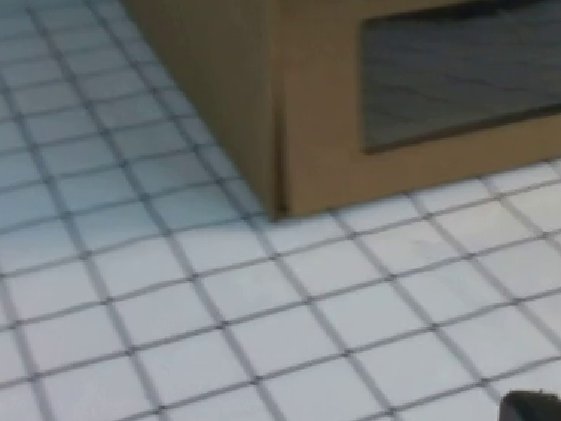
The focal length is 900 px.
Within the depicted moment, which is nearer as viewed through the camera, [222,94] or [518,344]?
[518,344]

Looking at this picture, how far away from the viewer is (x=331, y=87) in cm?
45.4

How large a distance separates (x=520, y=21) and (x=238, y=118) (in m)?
0.155

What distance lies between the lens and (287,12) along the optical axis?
42.1 centimetres

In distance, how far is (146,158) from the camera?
536mm

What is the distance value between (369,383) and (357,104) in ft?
0.480

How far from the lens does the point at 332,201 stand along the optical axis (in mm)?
493

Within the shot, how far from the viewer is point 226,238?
479mm

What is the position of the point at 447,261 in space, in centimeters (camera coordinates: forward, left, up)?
(47.2, -8.6, -2.6)

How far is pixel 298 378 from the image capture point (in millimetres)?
403

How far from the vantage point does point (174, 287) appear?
0.448 metres

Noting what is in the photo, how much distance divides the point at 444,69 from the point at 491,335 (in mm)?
145

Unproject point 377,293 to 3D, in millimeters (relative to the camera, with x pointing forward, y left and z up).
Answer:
(450, -48, -42)

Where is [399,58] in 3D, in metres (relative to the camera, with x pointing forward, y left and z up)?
(0.469, -0.060, 0.077)

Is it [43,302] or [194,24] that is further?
[194,24]

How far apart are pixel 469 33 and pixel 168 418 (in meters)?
0.253

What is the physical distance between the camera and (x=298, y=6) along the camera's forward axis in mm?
422

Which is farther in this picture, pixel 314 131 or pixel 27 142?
pixel 27 142

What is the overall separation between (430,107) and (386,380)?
16.2cm

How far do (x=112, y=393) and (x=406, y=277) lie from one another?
0.531 feet

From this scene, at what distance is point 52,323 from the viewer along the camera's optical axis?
0.424m
